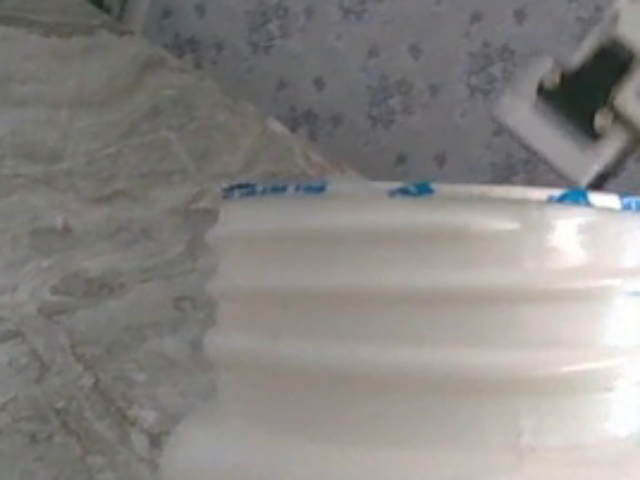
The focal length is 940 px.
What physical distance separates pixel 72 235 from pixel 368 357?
0.485m

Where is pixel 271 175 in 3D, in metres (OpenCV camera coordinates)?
(-0.033, -0.044, 0.656)

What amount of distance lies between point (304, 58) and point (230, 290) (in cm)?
71.9

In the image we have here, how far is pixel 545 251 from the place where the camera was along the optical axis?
0.061 m

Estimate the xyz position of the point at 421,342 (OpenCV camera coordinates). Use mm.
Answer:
(7, 7, 60)

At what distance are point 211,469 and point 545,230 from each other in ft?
0.093

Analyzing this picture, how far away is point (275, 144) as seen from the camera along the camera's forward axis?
692 mm

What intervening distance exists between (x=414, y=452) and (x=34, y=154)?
1.778 feet

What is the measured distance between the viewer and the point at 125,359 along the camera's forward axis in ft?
1.526

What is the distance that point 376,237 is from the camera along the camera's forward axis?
0.060 metres

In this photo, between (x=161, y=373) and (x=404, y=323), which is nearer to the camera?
(x=404, y=323)

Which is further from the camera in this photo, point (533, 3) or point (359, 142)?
point (359, 142)

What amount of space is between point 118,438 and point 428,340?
38.7cm

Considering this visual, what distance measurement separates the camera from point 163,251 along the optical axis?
0.544 metres

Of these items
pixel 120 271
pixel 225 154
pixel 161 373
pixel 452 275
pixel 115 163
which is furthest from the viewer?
pixel 225 154

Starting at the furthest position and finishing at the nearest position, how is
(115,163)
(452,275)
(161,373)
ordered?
(115,163) → (161,373) → (452,275)

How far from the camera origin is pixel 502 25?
2.270 feet

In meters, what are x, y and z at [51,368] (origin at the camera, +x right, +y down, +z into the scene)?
(-0.124, 0.060, 0.444)

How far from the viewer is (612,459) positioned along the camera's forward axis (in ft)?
0.205

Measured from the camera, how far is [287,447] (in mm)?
63

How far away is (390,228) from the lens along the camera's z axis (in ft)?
0.197

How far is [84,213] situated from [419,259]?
0.504 meters

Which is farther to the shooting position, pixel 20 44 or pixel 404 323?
pixel 20 44
